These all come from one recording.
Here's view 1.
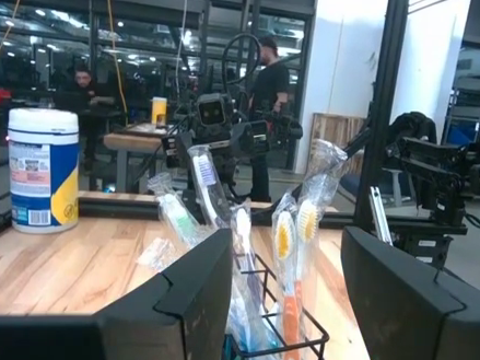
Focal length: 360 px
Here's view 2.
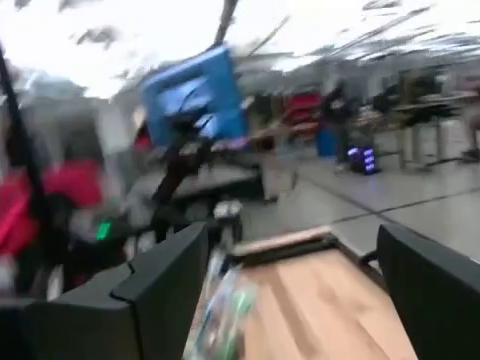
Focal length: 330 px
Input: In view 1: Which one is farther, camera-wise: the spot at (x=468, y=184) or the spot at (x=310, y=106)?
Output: The spot at (x=310, y=106)
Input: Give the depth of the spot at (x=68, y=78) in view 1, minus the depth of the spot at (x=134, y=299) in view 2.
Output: 4.353 m
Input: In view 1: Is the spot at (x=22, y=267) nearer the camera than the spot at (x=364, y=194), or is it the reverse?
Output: The spot at (x=22, y=267)
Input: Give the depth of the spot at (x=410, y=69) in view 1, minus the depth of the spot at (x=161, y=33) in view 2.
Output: -0.669 m
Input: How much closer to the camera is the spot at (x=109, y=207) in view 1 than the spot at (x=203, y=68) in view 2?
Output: 0.569 m
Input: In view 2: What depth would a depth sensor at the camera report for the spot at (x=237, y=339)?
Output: Around 0.459 m
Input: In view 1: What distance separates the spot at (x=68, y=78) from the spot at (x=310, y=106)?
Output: Around 3.184 m
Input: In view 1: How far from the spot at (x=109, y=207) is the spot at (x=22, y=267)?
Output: Around 0.261 m
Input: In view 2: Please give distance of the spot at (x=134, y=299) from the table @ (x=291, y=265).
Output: Around 0.855 m
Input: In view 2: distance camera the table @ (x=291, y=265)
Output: Around 0.875 m
